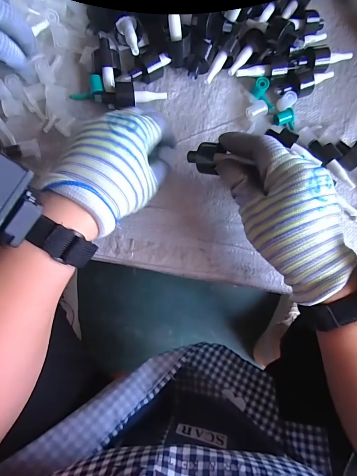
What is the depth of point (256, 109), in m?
0.358
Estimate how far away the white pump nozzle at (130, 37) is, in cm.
32.0
